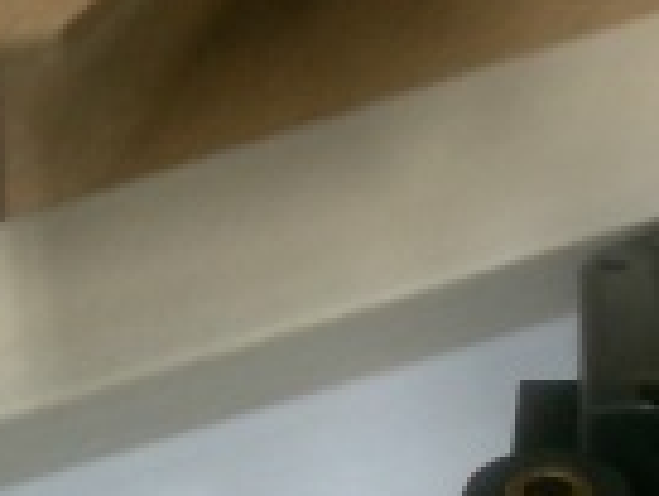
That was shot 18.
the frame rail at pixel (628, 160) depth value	11.8 cm.
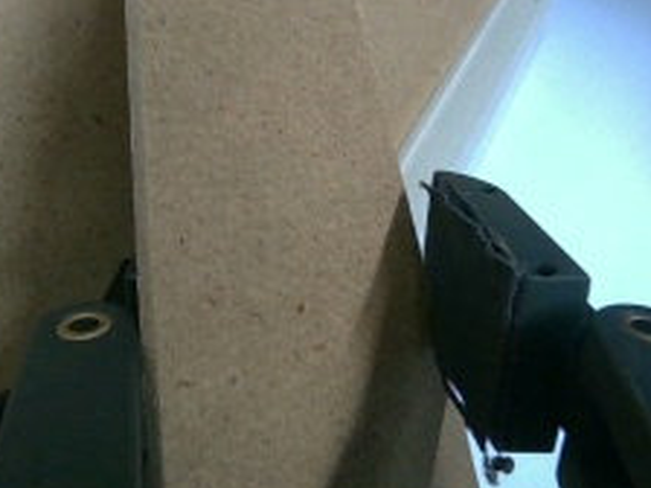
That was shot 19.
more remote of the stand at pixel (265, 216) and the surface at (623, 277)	The surface at (623, 277).
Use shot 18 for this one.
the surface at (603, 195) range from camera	11.6 cm.
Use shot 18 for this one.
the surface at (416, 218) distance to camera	13.1 cm.
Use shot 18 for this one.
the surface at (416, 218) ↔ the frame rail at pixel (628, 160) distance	2.8 cm.
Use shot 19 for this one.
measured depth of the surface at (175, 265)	7.4 cm.
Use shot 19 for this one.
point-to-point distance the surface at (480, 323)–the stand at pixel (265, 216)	3.0 cm.
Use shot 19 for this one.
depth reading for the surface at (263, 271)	8.0 cm.
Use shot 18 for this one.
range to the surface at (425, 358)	14.3 cm.
